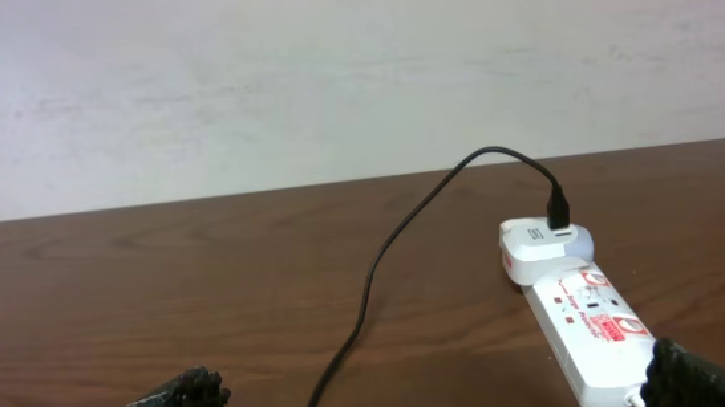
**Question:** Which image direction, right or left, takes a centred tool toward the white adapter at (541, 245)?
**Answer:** Right.

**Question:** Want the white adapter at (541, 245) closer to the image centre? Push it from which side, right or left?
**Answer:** Right.

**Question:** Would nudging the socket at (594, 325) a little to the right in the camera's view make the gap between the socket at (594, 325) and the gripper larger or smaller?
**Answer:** Larger.

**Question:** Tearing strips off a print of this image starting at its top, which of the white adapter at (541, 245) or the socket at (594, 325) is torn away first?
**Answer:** The white adapter.

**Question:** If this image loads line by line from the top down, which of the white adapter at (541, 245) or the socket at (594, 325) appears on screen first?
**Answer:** The white adapter.

